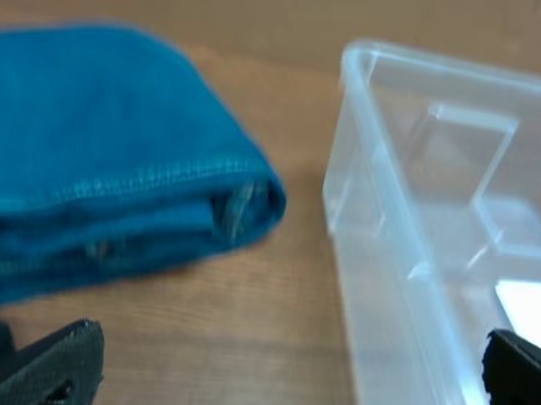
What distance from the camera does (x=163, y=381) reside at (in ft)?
0.780

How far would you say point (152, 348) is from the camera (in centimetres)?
25.1

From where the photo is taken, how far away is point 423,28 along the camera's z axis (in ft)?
1.827

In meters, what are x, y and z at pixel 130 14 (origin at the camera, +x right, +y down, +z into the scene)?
(-0.193, -0.260, 0.555)

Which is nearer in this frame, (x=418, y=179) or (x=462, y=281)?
(x=462, y=281)

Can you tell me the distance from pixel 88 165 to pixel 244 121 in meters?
0.219

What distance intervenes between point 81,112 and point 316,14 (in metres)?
0.366

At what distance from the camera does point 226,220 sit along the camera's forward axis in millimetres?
291

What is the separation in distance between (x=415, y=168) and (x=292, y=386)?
243mm

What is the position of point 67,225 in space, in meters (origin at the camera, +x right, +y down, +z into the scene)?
(-0.118, 0.013, 0.237)

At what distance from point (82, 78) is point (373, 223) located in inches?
11.06

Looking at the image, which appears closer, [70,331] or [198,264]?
[70,331]

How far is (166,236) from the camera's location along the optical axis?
0.262m

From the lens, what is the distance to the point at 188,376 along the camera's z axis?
24.3cm

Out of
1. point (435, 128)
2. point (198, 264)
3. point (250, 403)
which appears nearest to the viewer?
point (250, 403)

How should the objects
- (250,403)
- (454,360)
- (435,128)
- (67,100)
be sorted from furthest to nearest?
(435,128) → (67,100) → (250,403) → (454,360)

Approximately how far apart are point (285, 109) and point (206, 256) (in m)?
0.255

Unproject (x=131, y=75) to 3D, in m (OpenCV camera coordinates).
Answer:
(-0.126, -0.116, 0.366)

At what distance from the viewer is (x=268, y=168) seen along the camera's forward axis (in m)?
0.290

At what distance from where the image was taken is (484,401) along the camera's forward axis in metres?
0.121

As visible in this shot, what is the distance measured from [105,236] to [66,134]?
105 mm

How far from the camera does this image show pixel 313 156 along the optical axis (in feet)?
1.421
